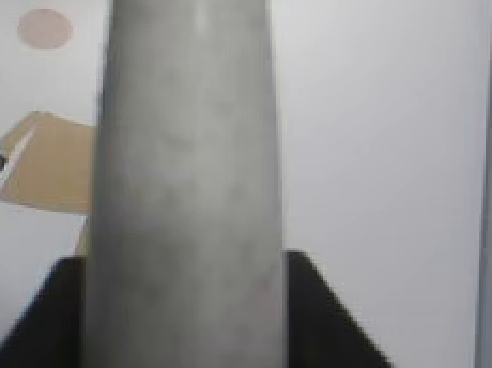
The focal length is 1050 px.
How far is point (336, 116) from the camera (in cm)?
27.6
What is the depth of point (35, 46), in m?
0.265
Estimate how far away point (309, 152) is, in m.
0.275
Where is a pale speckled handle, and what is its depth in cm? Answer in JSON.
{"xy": [182, 349], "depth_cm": 8.4}
